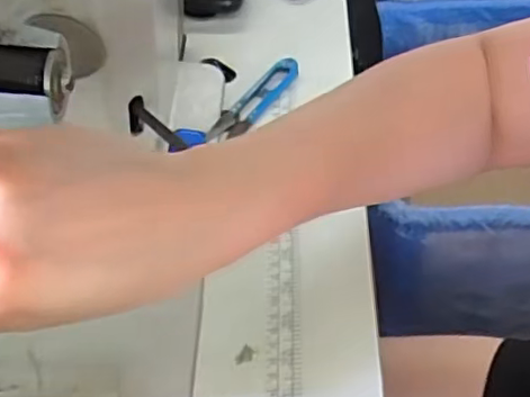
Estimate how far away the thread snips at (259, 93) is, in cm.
56.3
